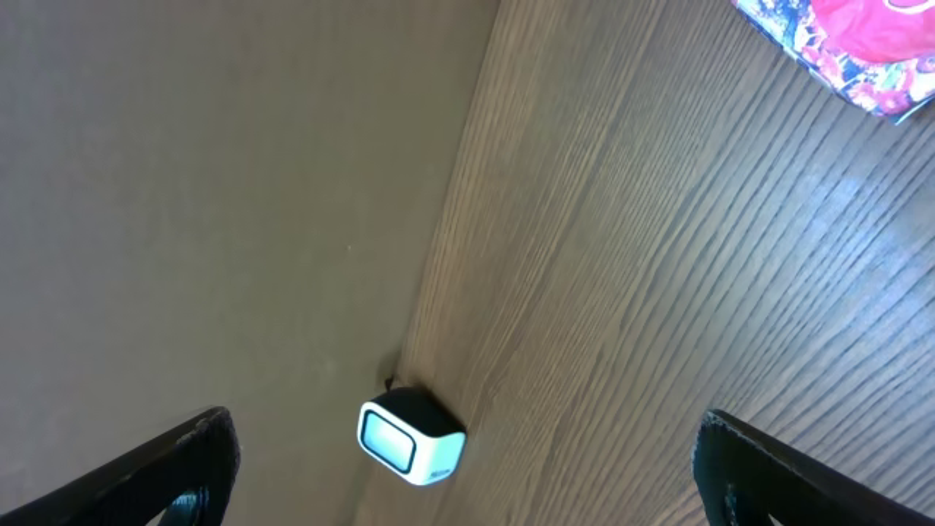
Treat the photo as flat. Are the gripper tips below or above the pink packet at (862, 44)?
below

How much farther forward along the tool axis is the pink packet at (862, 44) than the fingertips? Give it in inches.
7.4 inches

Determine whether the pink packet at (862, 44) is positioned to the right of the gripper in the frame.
yes

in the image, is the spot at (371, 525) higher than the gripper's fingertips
no

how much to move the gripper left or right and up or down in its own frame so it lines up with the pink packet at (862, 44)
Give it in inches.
right: 7.8 inches / up: 2.8 inches

